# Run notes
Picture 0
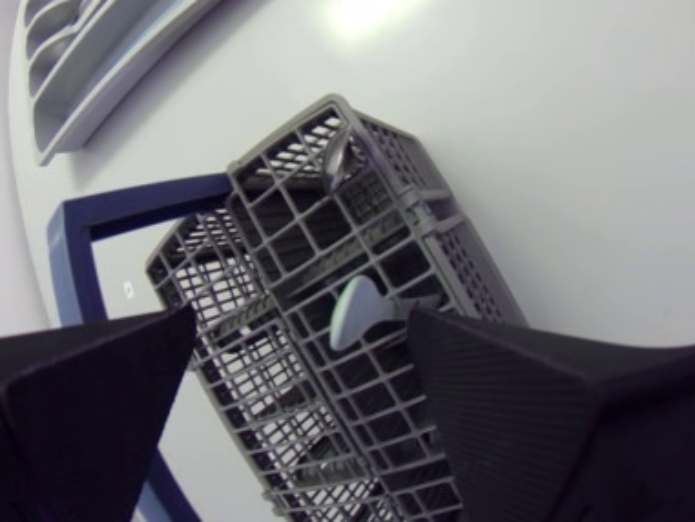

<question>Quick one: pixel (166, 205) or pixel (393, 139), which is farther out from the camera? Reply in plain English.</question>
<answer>Pixel (393, 139) is further away.</answer>
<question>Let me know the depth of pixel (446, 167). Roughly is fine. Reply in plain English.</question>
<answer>Pixel (446, 167) sits about 26 cm away.</answer>
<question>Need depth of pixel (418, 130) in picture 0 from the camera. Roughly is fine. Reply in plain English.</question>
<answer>26 cm or so.</answer>
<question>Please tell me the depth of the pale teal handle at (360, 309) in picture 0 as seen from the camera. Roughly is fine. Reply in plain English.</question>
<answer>I'd say 13 cm.</answer>
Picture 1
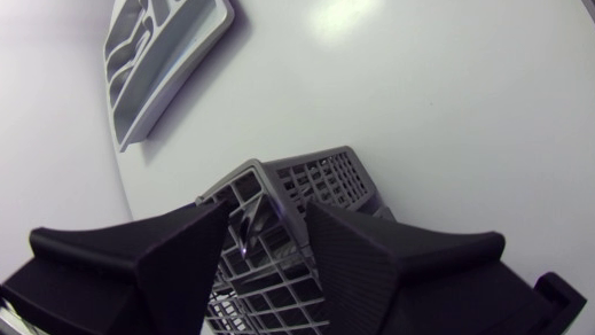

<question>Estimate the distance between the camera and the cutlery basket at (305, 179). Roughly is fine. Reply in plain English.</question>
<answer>The cutlery basket at (305, 179) sits about 16 cm away.</answer>
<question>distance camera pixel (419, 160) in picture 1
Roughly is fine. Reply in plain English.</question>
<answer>I'd say 19 cm.</answer>
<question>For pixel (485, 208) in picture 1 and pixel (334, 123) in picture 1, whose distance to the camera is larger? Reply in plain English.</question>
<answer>Pixel (334, 123) in picture 1 sits farther back.</answer>
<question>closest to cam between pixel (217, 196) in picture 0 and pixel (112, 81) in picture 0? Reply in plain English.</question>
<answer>Pixel (217, 196) in picture 0, I think.</answer>
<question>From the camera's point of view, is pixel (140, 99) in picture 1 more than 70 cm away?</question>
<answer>no</answer>
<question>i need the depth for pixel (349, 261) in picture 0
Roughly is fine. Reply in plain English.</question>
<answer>About 16 cm.</answer>
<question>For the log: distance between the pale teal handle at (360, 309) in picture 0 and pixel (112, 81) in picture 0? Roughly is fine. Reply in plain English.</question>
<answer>Roughly 34 cm in a straight line.</answer>
